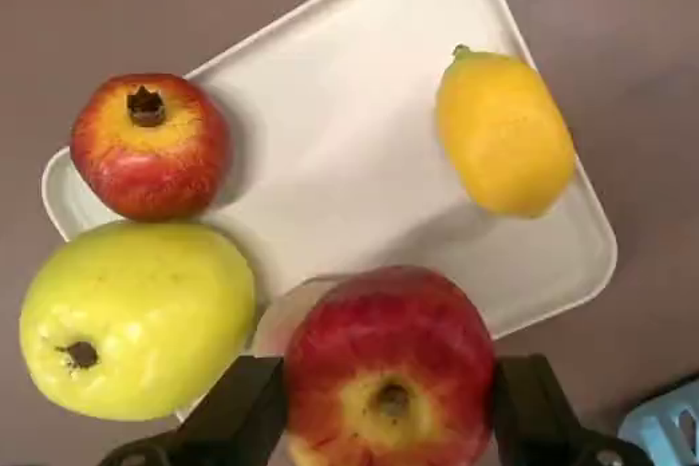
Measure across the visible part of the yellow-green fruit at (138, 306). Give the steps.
Actual size ≈ 10.1 cm
Edge pixels: (138, 222), (138, 421)
Apparent size = 421 − 222 = 199 px
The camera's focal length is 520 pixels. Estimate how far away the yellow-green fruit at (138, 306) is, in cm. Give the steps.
Depth = focal length × actual size ÷ apparent size = 520 × 10.1 ÷ 199 = 26.4 cm
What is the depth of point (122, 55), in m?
0.31
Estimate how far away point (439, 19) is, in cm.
28.2
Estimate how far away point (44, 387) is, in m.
0.25
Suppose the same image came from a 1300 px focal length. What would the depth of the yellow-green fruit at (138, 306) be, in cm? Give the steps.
Depth = focal length × actual size ÷ apparent size = 1300 × 10.1 ÷ 199 = 66.0 cm
